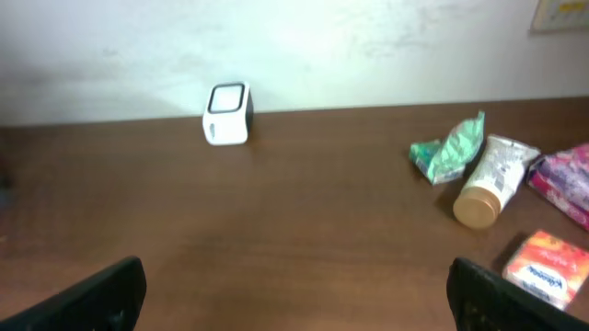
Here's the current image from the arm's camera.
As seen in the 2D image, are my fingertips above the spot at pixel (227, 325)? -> Yes.
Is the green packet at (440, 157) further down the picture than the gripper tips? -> No.
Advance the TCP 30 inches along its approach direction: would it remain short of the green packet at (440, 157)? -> No.
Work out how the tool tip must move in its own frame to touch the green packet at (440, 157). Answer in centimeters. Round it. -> 21 centimeters right, then 10 centimeters down, then 32 centimeters forward.
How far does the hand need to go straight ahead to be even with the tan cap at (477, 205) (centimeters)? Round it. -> Around 24 centimeters.
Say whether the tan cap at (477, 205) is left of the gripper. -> No.
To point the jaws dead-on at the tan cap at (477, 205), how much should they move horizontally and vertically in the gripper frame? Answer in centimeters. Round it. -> 23 centimeters right, then 13 centimeters down.
